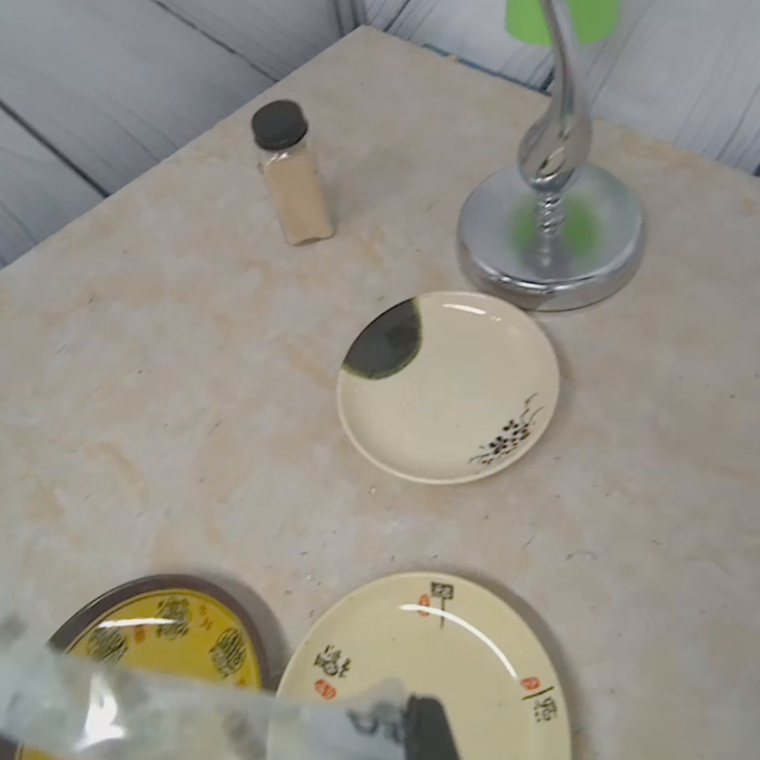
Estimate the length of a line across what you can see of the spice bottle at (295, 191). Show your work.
True size ≈ 11.0 cm
Edges: (273, 101), (308, 242)
Apparent size = √((308 − 273)² + (242 − 101)²) = 145 px
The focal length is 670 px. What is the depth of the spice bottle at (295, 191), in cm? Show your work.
Distance from the camera = focal length × true size / apparent size = 670 × 11.0 / 145 = 50.8 cm
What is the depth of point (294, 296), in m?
0.536
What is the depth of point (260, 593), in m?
0.399
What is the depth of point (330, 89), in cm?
70.1
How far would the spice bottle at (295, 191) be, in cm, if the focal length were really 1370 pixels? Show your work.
Distance from the camera = focal length × true size / apparent size = 1370 × 11.0 / 145 = 103.9 cm
